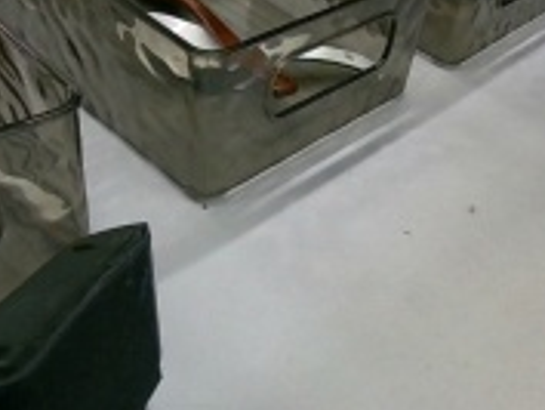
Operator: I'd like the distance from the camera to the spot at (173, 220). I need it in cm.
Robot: 29.1cm from the camera.
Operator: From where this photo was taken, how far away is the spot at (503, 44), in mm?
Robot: I'd say 426mm.
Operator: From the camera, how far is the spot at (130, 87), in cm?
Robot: Roughly 29.2cm.
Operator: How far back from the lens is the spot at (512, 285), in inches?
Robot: Close to 11.0in.
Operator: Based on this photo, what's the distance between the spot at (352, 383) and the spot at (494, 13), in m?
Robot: Close to 0.260m.
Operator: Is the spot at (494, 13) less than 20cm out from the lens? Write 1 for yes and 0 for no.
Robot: 0
